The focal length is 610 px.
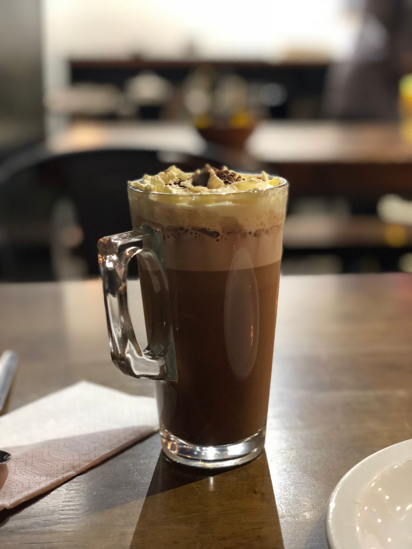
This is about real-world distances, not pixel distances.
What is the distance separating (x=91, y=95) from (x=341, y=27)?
2318 millimetres

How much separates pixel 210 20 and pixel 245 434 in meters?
5.47

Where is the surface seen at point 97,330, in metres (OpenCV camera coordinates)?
(-0.16, 0.08, 0.89)

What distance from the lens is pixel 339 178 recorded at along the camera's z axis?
8.13ft

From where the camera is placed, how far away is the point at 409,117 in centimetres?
396

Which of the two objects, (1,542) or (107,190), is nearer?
(1,542)

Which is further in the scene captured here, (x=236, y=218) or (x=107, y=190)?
(x=107, y=190)

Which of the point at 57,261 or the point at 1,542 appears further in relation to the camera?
the point at 57,261

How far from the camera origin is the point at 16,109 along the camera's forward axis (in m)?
3.46

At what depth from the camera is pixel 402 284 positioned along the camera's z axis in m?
1.11

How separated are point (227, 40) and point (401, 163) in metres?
3.47

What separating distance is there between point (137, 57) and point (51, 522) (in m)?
5.20

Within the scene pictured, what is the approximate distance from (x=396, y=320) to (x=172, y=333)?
20.0 inches

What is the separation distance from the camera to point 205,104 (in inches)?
186

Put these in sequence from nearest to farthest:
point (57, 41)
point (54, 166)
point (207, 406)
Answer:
point (207, 406) < point (54, 166) < point (57, 41)

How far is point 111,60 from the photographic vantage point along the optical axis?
5.17 metres

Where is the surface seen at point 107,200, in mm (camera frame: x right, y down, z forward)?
(-254, -189, 1559)

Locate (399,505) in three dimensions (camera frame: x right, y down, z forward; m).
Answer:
(0.14, 0.16, 0.43)

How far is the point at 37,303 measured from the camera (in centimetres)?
103

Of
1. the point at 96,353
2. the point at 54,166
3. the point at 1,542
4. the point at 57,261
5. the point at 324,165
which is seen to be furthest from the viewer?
the point at 57,261

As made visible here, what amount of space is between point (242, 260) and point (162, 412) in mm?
166

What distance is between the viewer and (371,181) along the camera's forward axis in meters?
2.50

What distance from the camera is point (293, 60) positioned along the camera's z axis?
512 cm
